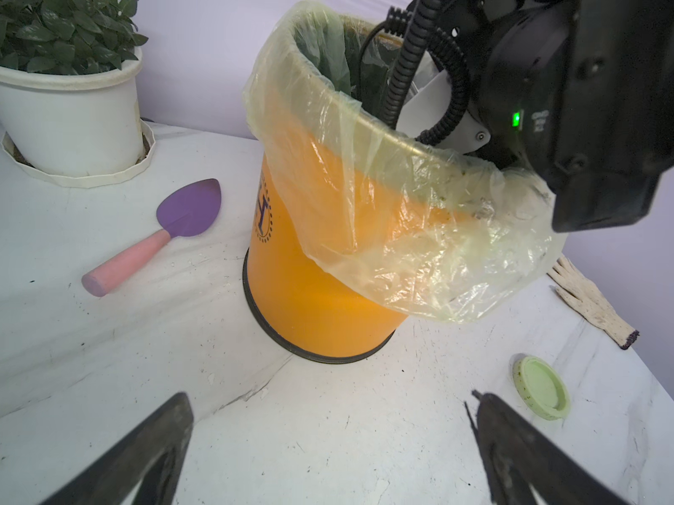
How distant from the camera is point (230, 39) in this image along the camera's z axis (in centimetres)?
45.0

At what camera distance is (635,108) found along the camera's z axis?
8.6 cm

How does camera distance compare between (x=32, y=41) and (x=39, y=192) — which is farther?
(x=39, y=192)

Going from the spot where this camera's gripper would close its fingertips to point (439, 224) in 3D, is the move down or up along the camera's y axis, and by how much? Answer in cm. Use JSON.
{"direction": "up", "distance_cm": 6.4}

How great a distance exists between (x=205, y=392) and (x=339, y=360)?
14.4 cm

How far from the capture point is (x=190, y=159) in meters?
0.463

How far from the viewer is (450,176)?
147mm

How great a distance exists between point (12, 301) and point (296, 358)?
282mm

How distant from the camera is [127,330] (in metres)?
0.295

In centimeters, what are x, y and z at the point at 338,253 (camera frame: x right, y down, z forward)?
(0.1, 0.0, 18.1)

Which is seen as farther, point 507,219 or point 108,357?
point 108,357

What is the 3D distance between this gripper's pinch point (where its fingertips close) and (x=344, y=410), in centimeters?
24.8

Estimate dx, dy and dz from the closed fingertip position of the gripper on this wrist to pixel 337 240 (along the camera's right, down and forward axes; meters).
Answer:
(-0.001, -0.057, 0.081)

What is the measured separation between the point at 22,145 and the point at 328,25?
14.82 inches

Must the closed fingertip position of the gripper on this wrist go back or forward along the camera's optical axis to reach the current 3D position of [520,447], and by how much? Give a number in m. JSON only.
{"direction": "back", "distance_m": 0.019}

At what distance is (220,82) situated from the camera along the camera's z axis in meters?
0.488

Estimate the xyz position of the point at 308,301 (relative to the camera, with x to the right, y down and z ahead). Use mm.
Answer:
(-27, 42, 264)

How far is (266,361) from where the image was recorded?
320mm

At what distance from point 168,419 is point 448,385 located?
0.373m

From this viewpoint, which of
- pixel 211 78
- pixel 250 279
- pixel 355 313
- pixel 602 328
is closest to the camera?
pixel 355 313

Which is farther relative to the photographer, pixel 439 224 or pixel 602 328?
pixel 602 328

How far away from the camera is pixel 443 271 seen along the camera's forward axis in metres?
0.173

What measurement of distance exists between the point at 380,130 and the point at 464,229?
70 mm

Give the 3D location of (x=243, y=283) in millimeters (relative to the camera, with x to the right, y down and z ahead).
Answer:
(-119, 37, 363)

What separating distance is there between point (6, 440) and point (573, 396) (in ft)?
2.150

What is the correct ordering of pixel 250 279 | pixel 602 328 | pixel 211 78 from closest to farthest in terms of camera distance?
pixel 250 279, pixel 211 78, pixel 602 328

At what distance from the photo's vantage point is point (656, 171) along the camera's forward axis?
0.091 m
